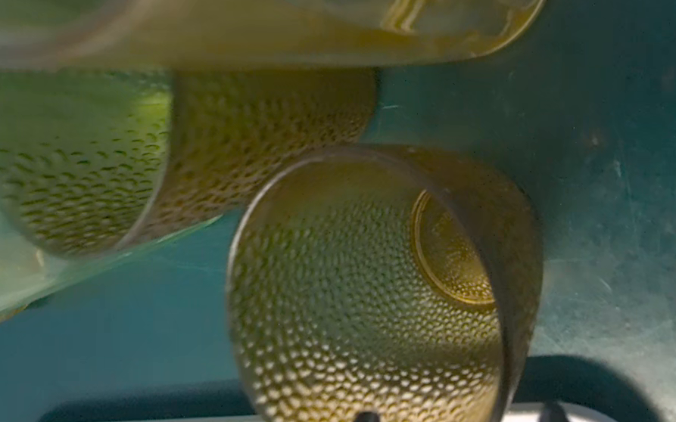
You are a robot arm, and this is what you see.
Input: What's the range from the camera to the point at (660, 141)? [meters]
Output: 0.14 m
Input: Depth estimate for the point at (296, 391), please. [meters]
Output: 0.14 m
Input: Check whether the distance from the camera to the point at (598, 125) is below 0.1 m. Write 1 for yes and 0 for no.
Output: 0
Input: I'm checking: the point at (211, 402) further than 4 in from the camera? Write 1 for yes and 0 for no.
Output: 1
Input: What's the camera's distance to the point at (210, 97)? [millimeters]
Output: 115 mm
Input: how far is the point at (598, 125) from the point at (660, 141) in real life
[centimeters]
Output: 2 cm
